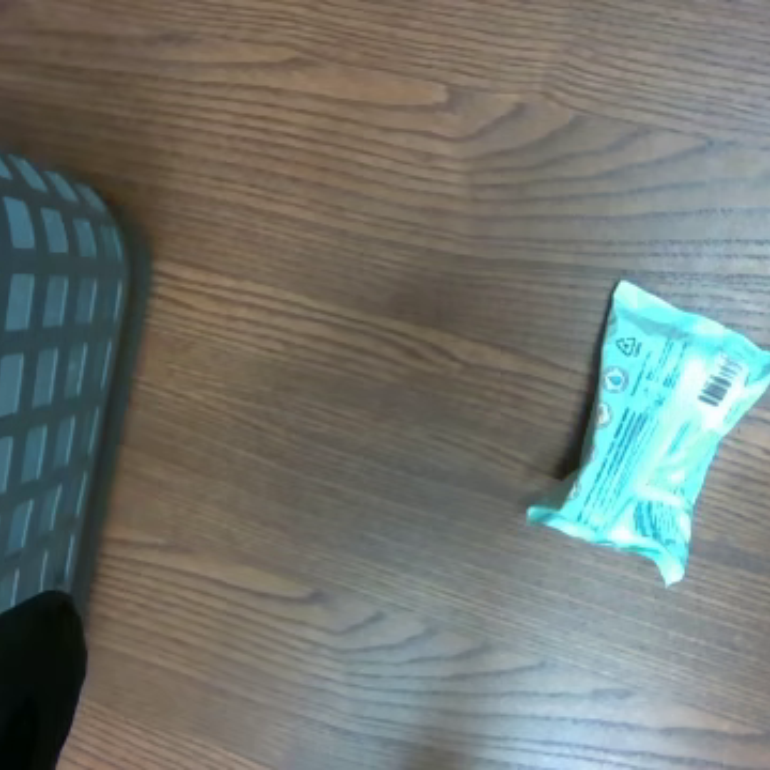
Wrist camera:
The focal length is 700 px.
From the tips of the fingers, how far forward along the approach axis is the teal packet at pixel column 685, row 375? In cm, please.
Roughly 22.5 centimeters.

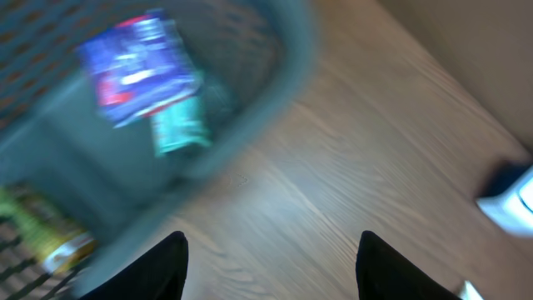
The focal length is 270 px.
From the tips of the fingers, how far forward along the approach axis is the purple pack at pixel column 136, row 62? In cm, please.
Roughly 29.6 centimeters.

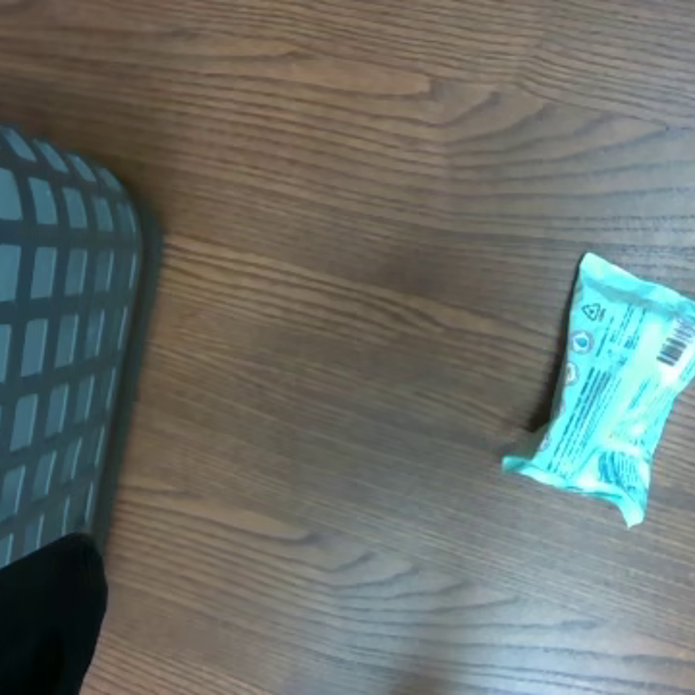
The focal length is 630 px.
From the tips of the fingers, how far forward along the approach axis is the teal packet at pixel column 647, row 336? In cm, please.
Roughly 22.6 centimeters.

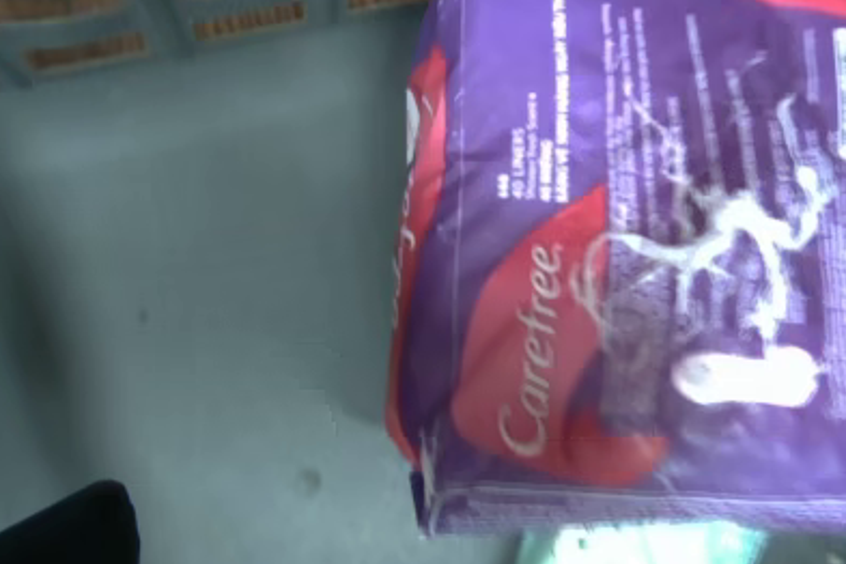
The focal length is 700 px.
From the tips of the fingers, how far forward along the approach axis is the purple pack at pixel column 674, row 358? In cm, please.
Roughly 4.0 centimeters.

